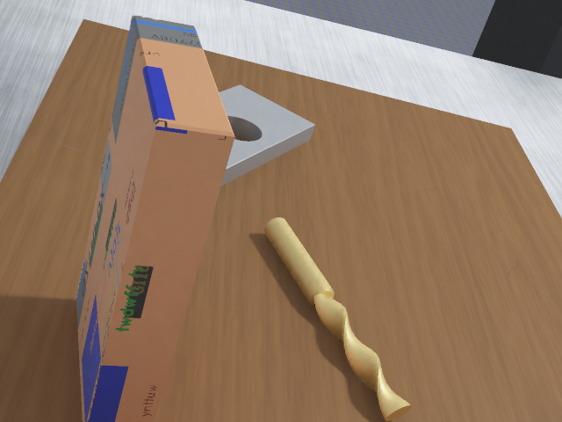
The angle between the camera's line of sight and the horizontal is 30 degrees.
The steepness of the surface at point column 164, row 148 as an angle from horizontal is 90 degrees.
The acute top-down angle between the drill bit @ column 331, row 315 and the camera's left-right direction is 66 degrees.
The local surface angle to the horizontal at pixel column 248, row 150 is 1 degree.
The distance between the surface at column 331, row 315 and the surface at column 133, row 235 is 142 mm.
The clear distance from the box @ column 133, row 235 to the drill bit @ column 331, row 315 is 76 mm.
